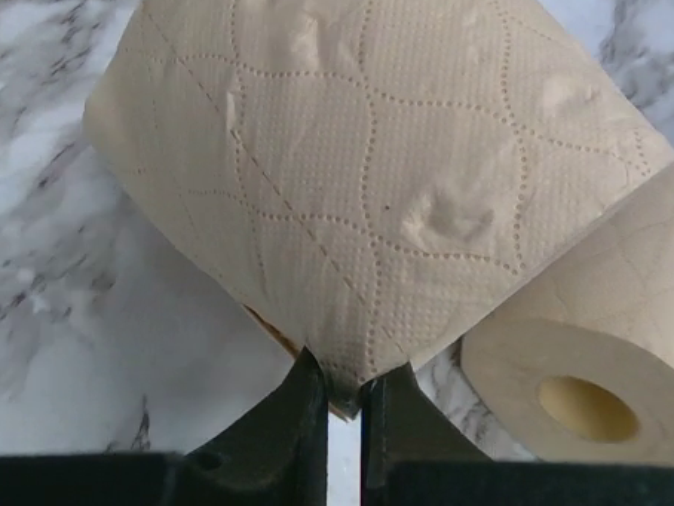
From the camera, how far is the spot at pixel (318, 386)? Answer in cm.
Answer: Roughly 10.7 cm from the viewpoint.
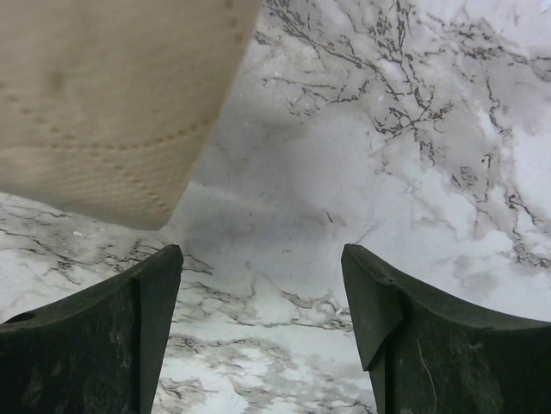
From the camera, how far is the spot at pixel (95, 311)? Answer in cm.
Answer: Roughly 7.9 cm from the viewpoint.
